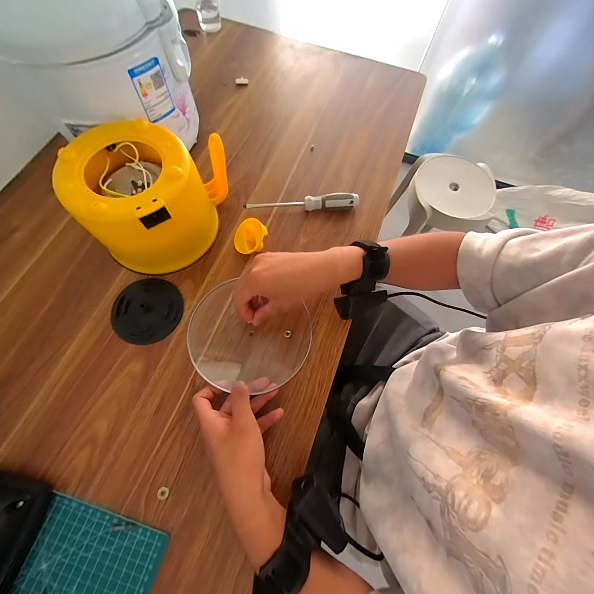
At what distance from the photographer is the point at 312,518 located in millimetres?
261

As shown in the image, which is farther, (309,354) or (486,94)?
(486,94)

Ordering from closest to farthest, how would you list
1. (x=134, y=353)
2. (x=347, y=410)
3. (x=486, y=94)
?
(x=134, y=353)
(x=347, y=410)
(x=486, y=94)

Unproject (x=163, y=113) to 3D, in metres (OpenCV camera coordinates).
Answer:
(-0.190, -0.261, 0.382)

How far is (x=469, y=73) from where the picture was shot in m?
1.073

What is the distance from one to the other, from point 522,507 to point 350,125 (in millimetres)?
602

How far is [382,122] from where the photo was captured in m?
0.549

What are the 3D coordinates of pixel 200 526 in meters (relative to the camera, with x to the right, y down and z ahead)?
(-0.107, 0.254, 0.297)

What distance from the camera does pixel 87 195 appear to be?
29.7 centimetres

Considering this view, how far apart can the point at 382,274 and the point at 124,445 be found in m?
0.375

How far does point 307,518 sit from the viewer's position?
25.9 centimetres

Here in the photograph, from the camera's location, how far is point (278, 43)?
63.1 centimetres

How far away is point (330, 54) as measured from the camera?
0.611m

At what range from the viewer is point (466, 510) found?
0.197m

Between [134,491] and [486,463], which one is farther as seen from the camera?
[134,491]

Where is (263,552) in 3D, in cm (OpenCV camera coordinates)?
(-3.0, 22.5, 23.7)

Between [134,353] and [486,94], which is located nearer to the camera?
[134,353]

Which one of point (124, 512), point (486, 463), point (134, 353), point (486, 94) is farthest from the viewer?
point (486, 94)

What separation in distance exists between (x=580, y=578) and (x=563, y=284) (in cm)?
21.3

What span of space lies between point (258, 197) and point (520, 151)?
1412mm

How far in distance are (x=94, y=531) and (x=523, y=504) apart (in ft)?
1.319

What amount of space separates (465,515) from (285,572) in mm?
160

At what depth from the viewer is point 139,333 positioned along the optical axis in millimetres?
363
